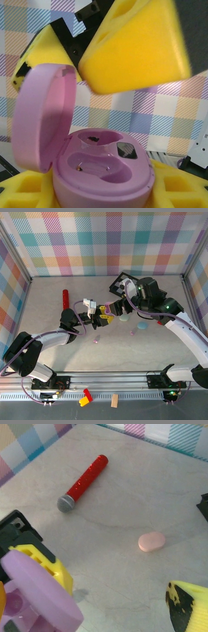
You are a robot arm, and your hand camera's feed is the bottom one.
nearer the camera? the pink case seen at [151, 541] or the purple lid seen at [40, 591]
Tell me briefly. -> It looks like the purple lid is nearer.
Set the gripper width for the pink case seen at [151, 541]: how wide is it in inches? Tell me briefly. -> Looks like 1.6 in.
What's the physical length of the pink case seen at [151, 541] in inches? Tell me briefly. -> About 2.4 in.
